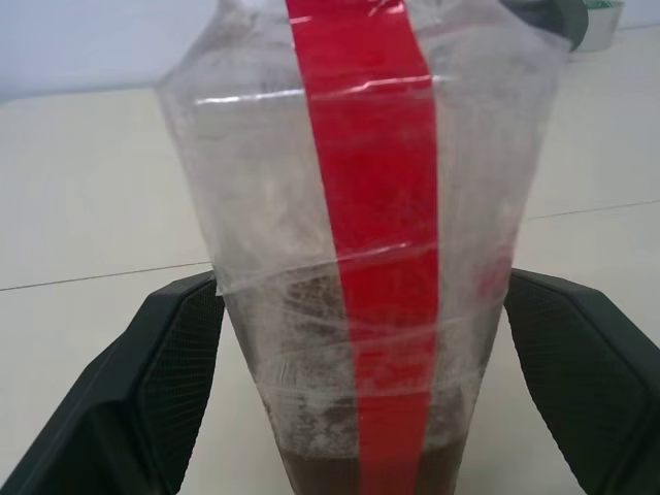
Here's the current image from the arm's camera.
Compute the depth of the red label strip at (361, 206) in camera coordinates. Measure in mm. roughly 58 mm
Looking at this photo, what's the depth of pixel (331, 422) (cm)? roughly 7.2 cm
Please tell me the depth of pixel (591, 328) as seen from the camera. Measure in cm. roughly 6.6 cm
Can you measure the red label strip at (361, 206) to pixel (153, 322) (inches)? roughly 1.6 in
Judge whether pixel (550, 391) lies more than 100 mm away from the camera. no
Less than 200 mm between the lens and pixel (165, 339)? yes
